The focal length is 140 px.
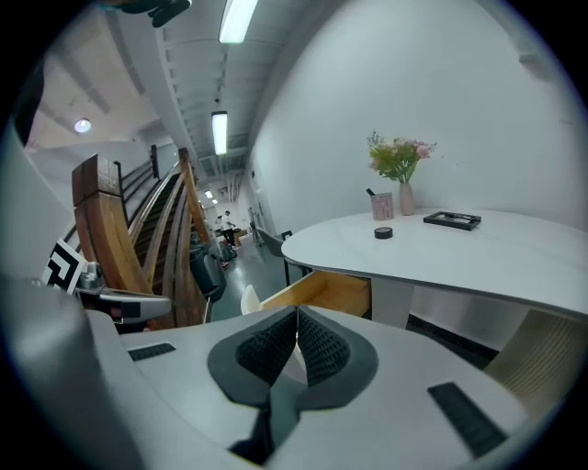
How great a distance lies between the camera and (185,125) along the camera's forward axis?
1.561m

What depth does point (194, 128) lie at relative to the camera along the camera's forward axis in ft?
5.703

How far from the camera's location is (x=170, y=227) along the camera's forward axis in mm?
1144

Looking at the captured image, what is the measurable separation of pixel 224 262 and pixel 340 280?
3.205 metres

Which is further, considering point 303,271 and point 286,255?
point 303,271

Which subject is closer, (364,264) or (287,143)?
(364,264)

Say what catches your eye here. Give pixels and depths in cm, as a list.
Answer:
- drawer (323, 292): 55.1 cm

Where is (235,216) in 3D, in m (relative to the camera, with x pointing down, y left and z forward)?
(-0.602, 2.040, 4.409)

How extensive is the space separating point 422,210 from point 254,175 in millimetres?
3211

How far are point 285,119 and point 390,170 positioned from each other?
1.377 metres

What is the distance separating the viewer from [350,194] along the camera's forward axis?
916mm

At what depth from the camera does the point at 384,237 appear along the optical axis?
33.8 cm

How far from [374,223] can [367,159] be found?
1.498ft

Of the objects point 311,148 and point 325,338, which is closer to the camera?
point 325,338

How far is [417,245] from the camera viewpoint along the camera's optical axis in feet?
0.839

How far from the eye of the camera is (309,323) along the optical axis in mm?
90

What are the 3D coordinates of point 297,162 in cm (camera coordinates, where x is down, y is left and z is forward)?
(-75.0, -0.3, 137.3)

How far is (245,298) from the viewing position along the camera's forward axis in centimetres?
35.3
